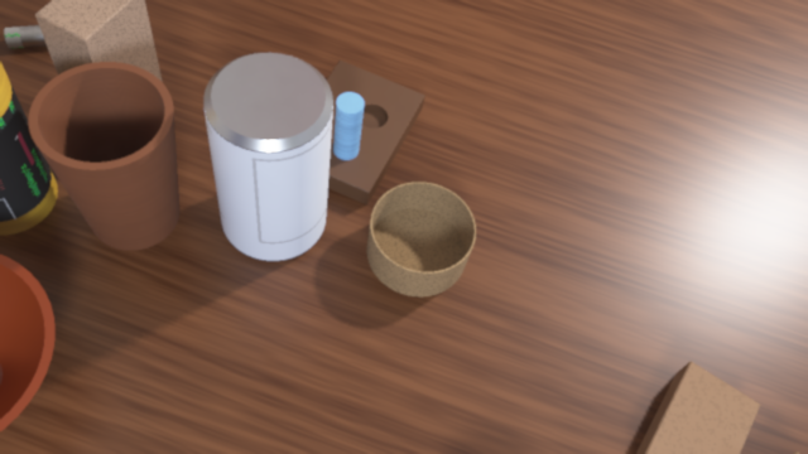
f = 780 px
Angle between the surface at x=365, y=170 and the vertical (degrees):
90°
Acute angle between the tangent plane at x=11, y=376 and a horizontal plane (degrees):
49°
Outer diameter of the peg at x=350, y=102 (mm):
17 mm
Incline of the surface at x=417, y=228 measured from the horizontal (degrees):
0°
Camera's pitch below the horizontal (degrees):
58°
